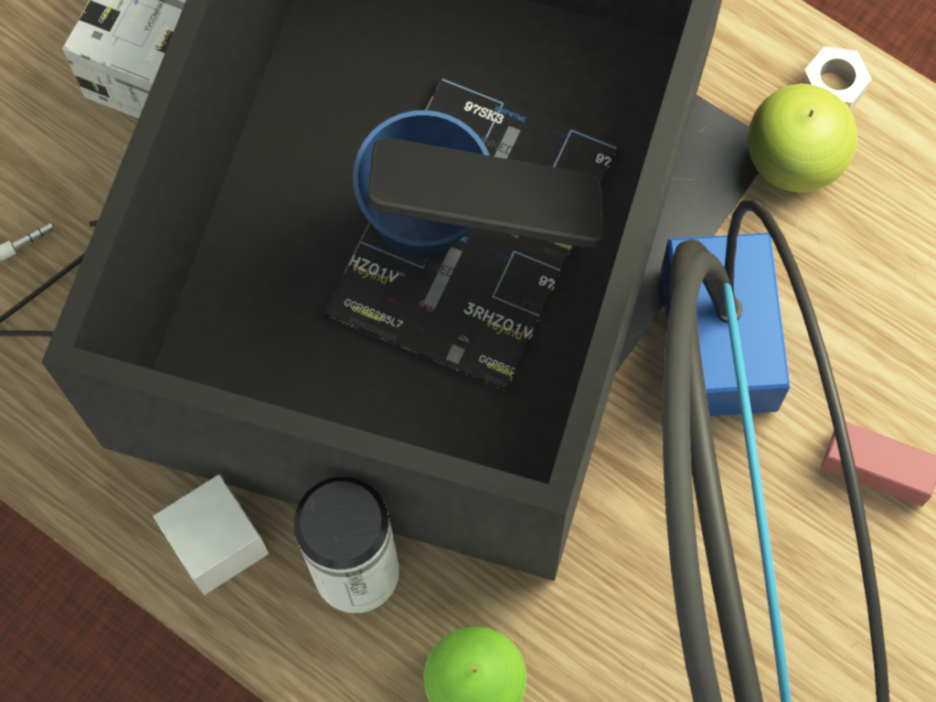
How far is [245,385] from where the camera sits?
3.869ft

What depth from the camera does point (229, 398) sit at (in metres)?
1.00

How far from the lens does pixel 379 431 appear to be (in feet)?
3.83

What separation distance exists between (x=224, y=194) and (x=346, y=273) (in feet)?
0.34

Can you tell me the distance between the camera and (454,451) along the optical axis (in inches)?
45.81

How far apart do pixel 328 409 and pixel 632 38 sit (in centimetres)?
33.5

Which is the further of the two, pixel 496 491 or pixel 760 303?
pixel 760 303

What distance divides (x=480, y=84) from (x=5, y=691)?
86.3 cm

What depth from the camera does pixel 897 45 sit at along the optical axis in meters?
1.99

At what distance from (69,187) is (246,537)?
0.947ft

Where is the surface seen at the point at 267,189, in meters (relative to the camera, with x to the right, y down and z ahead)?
(-0.134, -0.108, 1.224)

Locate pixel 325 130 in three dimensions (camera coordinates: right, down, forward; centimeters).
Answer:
(-9.6, -14.9, 123.8)

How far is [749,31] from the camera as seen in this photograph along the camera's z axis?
126.3cm

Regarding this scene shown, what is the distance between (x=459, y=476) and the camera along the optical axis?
0.98 meters

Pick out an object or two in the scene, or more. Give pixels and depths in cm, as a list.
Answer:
- can [347, 544]: 101.1 cm
- plug [24, 240]: 120.9 cm

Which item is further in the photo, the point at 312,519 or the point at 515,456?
the point at 515,456

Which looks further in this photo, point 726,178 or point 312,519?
point 726,178

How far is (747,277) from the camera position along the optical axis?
114.2 cm
